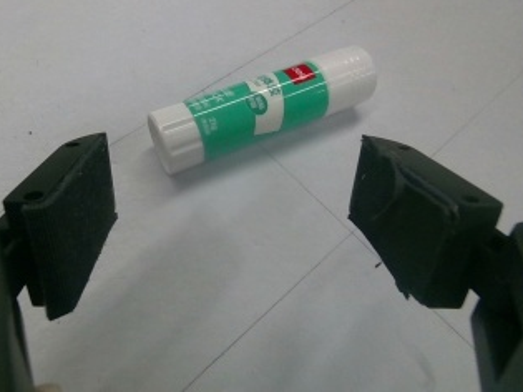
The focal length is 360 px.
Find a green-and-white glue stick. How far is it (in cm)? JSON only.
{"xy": [205, 127], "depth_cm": 13.5}
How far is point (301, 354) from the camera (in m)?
0.121
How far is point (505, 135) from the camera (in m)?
0.166
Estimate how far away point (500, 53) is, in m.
0.190
